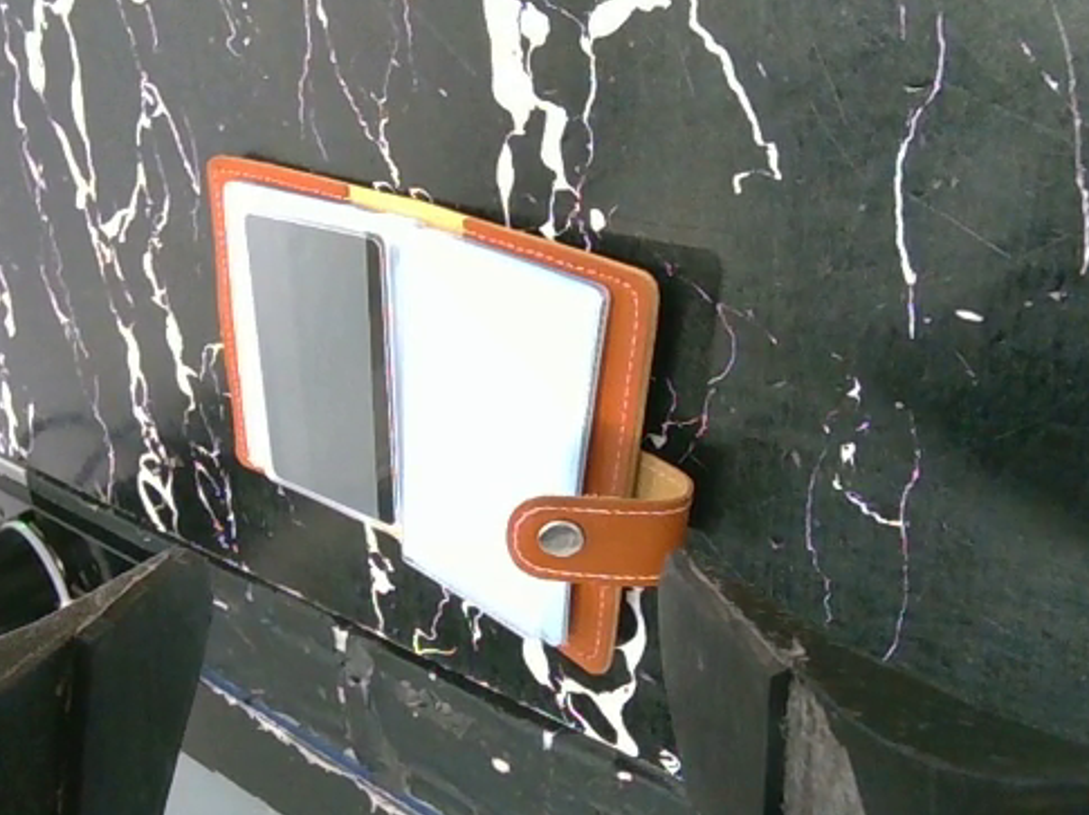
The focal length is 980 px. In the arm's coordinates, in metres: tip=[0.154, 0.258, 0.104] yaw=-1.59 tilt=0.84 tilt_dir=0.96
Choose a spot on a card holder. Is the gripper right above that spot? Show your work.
Card holder: at (533, 513)
Going straight down, the gripper lands at: (723, 404)
Gap right in the picture: about -0.019 m
Gap up in the picture: about -0.017 m
Picture right, in the arm's axes = (cos(yaw), sin(yaw)) = (cos(-1.59), sin(-1.59)) = (-0.019, -1.000)
Picture up, in the arm's axes = (-sin(yaw), cos(yaw)) = (1.000, -0.019)
Move = gap right * picture right + gap up * picture up = -0.019 * (-0.019, -1.000) + (-0.017) * (1.000, -0.019) = (-0.017, 0.019) m
Target = tip + move = (0.154, 0.258) + (-0.017, 0.019) = (0.137, 0.277) m
Distance to move = sqrt((-0.017)^2 + 0.019^2) = 0.025 m
Lined up (within 0.02 m)? 0.025 >= 0.02, so no
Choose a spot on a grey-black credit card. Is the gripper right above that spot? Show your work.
Grey-black credit card: at (313, 266)
Going straight down, the gripper lands at: (723, 404)
Gap right in the picture: about -0.118 m
Gap up in the picture: about 0.013 m
Picture right, in the arm's axes = (cos(yaw), sin(yaw)) = (cos(-1.59), sin(-1.59)) = (-0.019, -1.000)
Picture up, in the arm's axes = (-sin(yaw), cos(yaw)) = (1.000, -0.019)
Move = gap right * picture right + gap up * picture up = -0.118 * (-0.019, -1.000) + 0.013 * (1.000, -0.019) = (0.015, 0.118) m
Target = tip + move = (0.154, 0.258) + (0.015, 0.118) = (0.169, 0.376) m
Distance to move = sqrt(0.015^2 + 0.118^2) = 0.119 m
Lined up (within 0.02 m)? 0.119 >= 0.02, so no
